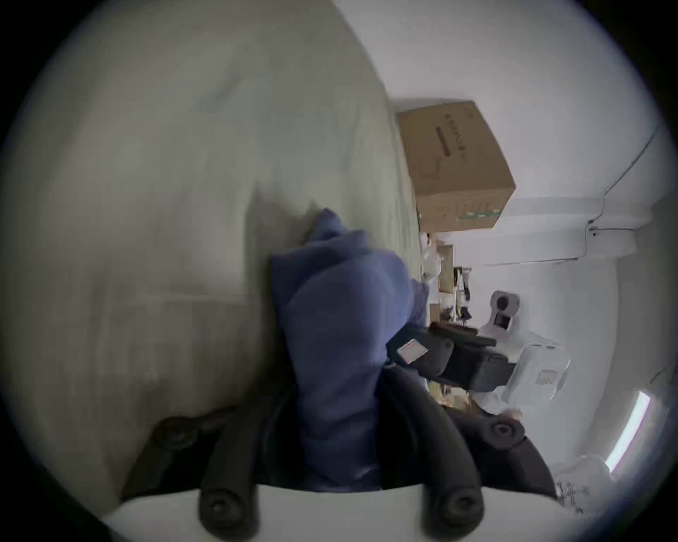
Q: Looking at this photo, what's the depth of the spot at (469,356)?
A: Roughly 0.132 m.
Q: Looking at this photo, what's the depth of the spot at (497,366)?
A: Roughly 0.118 m.
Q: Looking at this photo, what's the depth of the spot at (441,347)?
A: Roughly 0.142 m.
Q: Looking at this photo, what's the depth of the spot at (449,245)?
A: Roughly 1.715 m.
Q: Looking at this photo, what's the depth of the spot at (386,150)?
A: Roughly 0.332 m.
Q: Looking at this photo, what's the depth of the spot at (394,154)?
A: Roughly 0.411 m.
